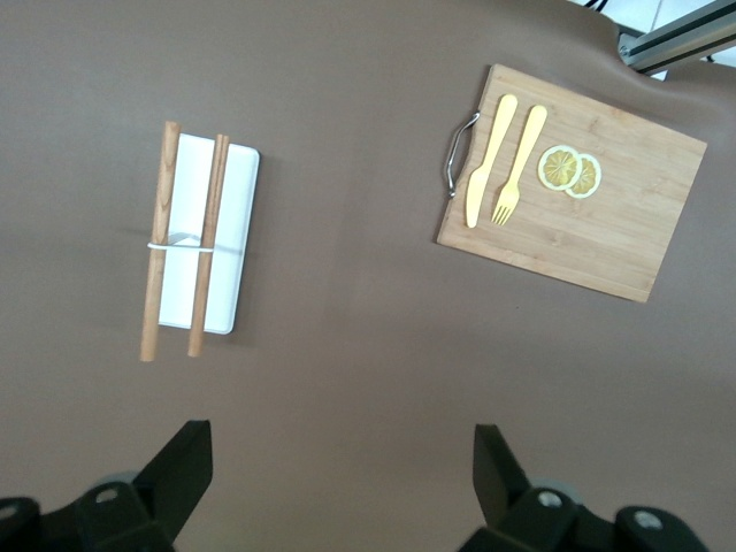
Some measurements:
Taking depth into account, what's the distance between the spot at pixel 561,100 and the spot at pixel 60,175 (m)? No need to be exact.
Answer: 0.64 meters
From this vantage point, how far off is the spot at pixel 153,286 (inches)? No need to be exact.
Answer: 17 inches
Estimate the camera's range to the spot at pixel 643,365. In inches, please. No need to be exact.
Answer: 27 inches
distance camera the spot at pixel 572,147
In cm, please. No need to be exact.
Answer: 60 centimeters
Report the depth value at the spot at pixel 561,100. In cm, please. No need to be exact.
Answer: 59 centimeters
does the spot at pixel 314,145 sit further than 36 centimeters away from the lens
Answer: yep
